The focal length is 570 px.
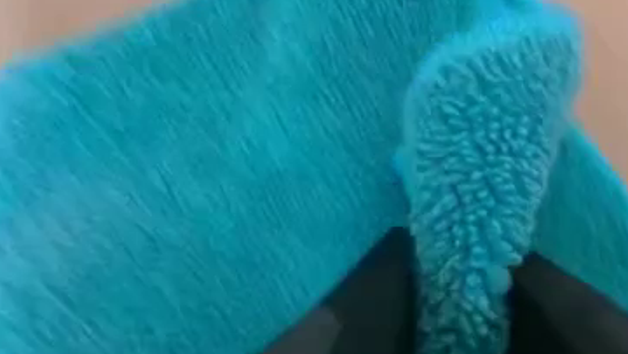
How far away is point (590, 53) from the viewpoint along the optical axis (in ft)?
0.491

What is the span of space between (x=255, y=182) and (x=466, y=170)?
0.054 m

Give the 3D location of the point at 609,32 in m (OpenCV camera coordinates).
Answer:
(0.085, -0.042, 0.152)

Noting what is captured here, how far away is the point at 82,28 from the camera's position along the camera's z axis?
0.616 feet

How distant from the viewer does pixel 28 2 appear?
0.198m

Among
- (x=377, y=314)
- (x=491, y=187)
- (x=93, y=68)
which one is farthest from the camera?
(x=93, y=68)

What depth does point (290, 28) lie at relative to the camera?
0.462 ft

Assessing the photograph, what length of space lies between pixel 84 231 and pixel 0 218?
1.9 cm

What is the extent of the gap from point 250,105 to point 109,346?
0.060m

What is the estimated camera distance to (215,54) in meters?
0.144

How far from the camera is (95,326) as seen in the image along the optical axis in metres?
0.126

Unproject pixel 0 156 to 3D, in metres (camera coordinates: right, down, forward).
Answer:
(-0.070, -0.005, 0.140)

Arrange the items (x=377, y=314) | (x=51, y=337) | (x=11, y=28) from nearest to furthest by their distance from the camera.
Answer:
(x=377, y=314)
(x=51, y=337)
(x=11, y=28)

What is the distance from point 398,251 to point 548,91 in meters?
0.041

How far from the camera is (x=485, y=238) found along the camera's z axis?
89mm

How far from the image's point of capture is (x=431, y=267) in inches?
3.57

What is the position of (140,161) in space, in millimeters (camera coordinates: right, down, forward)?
(-39, -4, 137)

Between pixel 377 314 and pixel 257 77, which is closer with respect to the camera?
pixel 377 314

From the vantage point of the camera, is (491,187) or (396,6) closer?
(491,187)

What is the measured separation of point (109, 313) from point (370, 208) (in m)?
0.059

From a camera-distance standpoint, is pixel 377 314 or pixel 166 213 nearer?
pixel 377 314

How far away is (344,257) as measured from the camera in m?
0.122

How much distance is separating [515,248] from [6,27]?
0.581ft
